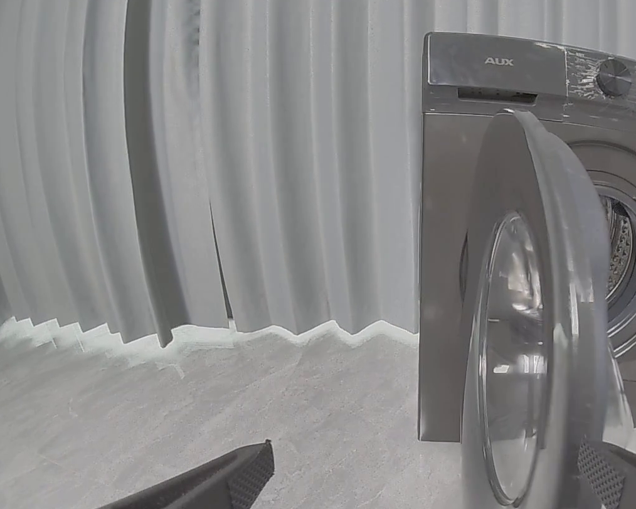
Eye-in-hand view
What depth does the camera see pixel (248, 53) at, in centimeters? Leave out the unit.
98.1
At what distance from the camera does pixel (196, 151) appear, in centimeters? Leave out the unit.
108.2
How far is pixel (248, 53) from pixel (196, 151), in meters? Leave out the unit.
0.349
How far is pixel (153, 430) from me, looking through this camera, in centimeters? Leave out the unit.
85.1
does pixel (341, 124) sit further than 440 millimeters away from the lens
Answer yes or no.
yes
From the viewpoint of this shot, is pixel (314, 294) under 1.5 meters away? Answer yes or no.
yes
